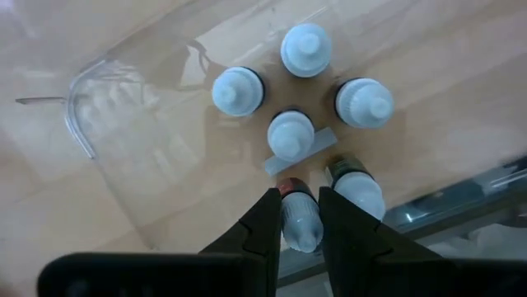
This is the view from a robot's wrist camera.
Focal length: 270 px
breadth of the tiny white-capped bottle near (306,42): 1.7cm
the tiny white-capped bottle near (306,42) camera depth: 8.3cm
